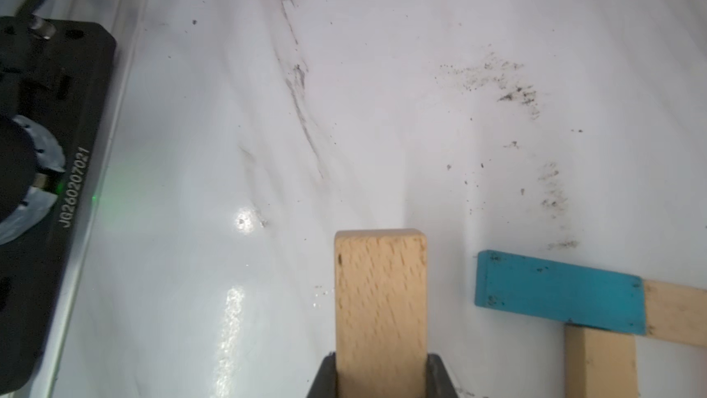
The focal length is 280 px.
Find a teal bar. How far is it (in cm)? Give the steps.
Position in the image: (562, 292)
Opposite edges: (477, 277), (644, 306)
Span in the image = sqrt((644 - 477)^2 + (306 - 277)^2) = 169 px
Physical span ≈ 9.2 cm
Distance = focal length * physical span / span in the image = 280 * 9.2 / 169 = 15.2 cm
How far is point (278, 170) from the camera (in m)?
0.17
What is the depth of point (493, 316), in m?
0.16
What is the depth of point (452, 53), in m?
0.19
